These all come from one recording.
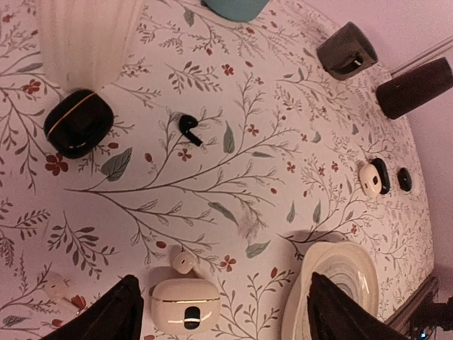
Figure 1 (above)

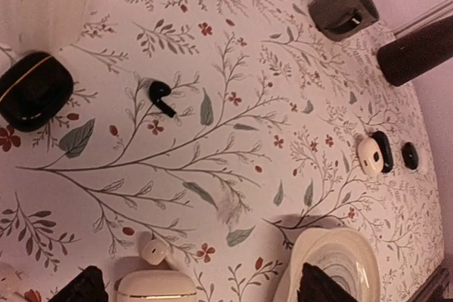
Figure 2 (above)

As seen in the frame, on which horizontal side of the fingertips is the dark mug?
Right
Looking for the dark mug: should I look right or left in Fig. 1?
Right
